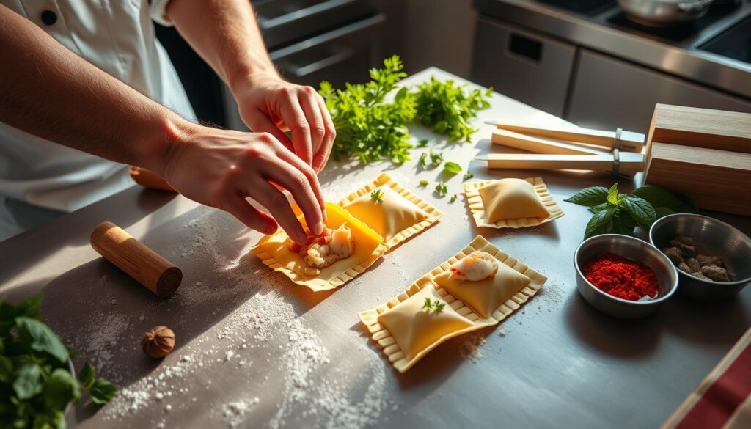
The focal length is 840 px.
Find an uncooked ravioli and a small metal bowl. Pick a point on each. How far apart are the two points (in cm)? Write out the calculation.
Uncooked ravioli: pixel (420, 323), depth ≈ 73.3 cm
Small metal bowl: pixel (633, 254), depth ≈ 78.8 cm
Difference across the image ≈ 21.0 cm
Depth difference = 78.8 − 73.3 = 5.5 cm
Distance = √(difference across the image² + depth difference²) = √(21.0² + 5.5²) = 21.7 cm
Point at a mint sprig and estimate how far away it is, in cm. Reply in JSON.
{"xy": [628, 207], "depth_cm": 82.2}
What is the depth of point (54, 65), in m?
0.745
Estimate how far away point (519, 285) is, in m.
0.778
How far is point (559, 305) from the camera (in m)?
0.769
